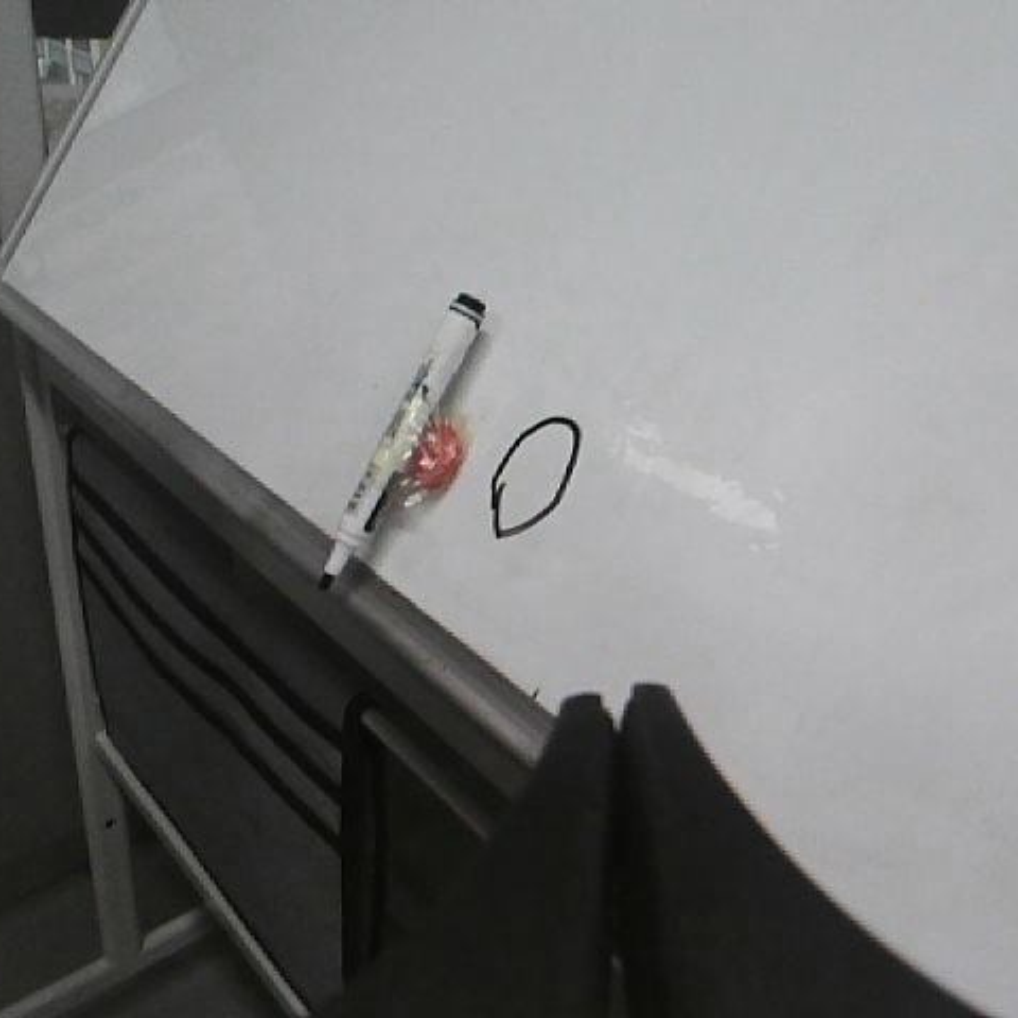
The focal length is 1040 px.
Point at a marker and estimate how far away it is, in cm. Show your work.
Location: (465, 317)
Edge pixels: (322, 589), (475, 298)
Size in pixels = √((475 − 322)² + (589 − 298)²) = 329 px
Physical size ≈ 14.0 cm
Distance from the camera = focal length × physical size / size in pixels = 1040 × 14.0 / 329 = 44.3 cm
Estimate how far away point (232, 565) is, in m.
0.63
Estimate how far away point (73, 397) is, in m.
0.68
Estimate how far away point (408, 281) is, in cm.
49.7
